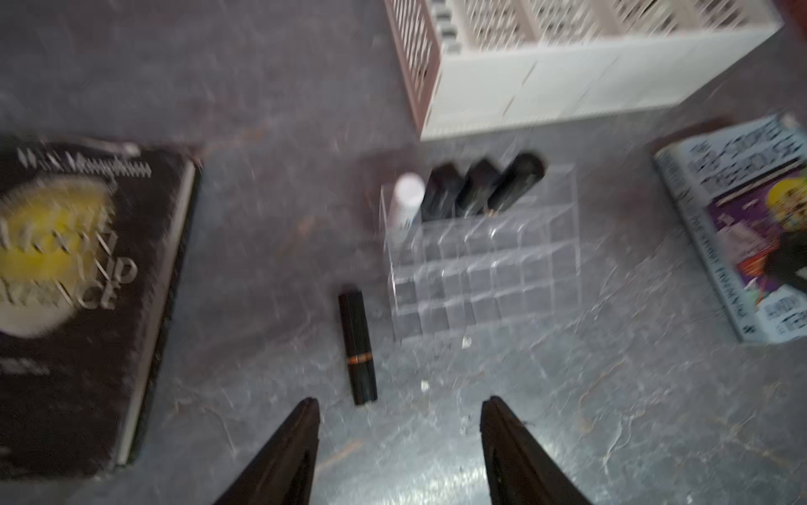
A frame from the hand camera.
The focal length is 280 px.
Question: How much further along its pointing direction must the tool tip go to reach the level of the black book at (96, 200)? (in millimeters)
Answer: Around 145 mm forward.

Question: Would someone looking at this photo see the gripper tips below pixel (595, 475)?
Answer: No.

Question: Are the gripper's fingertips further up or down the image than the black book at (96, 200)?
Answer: In the image, the gripper's fingertips appear further down.

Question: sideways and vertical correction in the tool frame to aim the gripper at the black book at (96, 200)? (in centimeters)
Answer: You'd move 23.0 cm to the left and 2.3 cm up.

